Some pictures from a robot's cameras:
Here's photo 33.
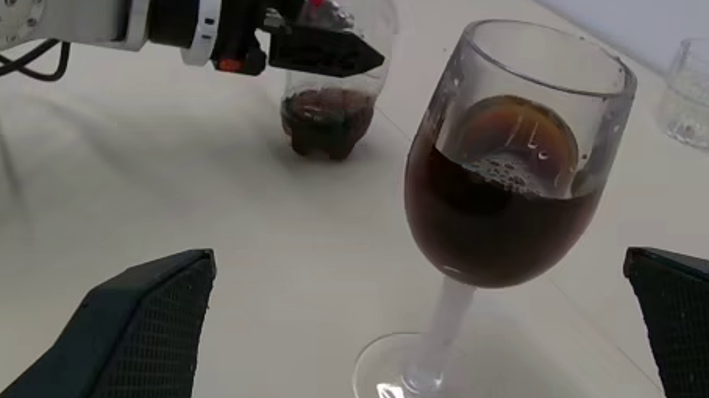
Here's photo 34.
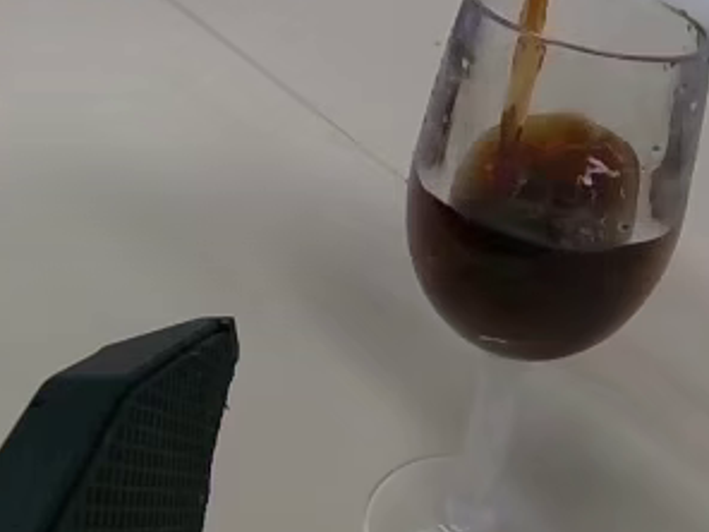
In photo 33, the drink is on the right.
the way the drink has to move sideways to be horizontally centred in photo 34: left.
